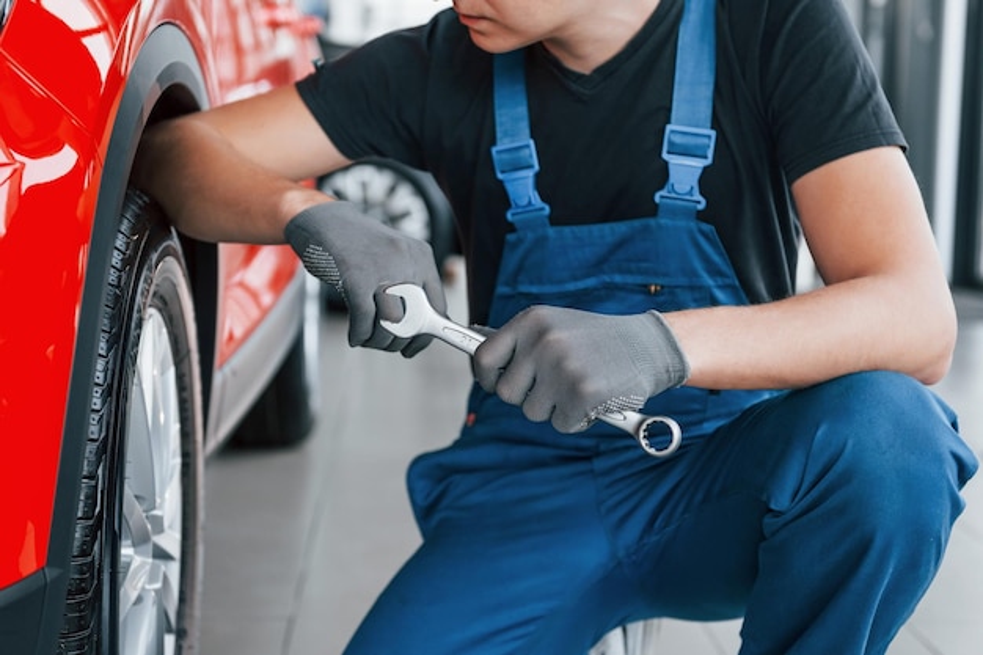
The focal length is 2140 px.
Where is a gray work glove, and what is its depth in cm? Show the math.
Position in the image: (580, 363)
Edges: (475, 368), (685, 360)
Apparent size = √((685 − 475)² + (368 − 360)²) = 210 px
True size ≈ 14.4 cm
Distance = focal length × true size ÷ apparent size = 2140 × 14.4 ÷ 210 = 146.7 cm
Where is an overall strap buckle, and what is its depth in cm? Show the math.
Position in the image: (520, 179)
Edges: (509, 143), (531, 220)
Apparent size = √((531 − 509)² + (220 − 143)²) = 80 px
True size ≈ 6.3 cm
Distance = focal length × true size ÷ apparent size = 2140 × 6.3 ÷ 80 = 168.5 cm
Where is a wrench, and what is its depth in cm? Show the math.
Position in the image: (473, 341)
Edges: (385, 291), (677, 445)
Apparent size = √((677 − 385)² + (445 − 291)²) = 330 px
True size ≈ 23.2 cm
Distance = focal length × true size ÷ apparent size = 2140 × 23.2 ÷ 330 = 150.4 cm
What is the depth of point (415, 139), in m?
1.772
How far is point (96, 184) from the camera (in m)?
1.368
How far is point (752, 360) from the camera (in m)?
1.515
